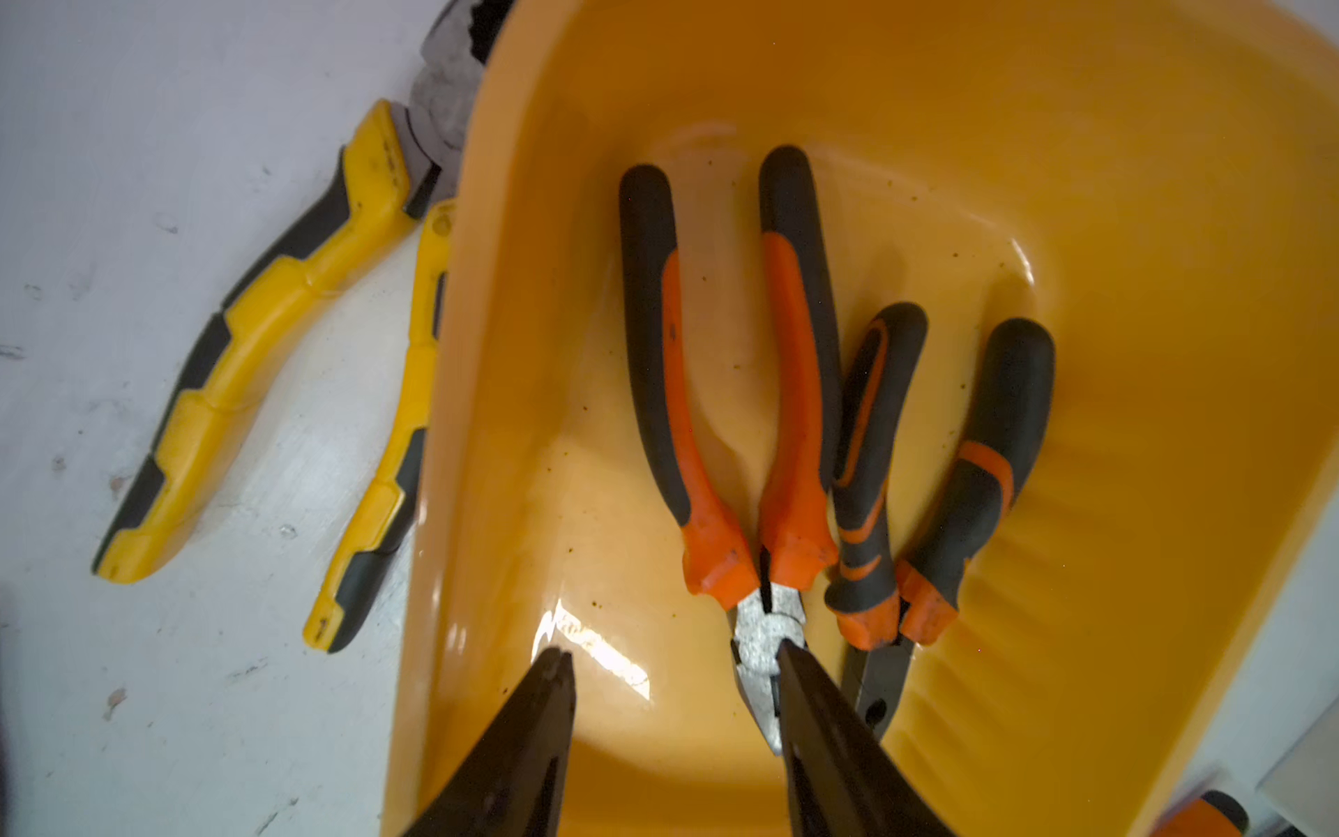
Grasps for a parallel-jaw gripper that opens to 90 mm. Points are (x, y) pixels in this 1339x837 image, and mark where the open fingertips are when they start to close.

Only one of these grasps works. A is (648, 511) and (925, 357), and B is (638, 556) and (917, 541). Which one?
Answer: A

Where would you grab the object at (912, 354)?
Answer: [[612, 485], [906, 442]]

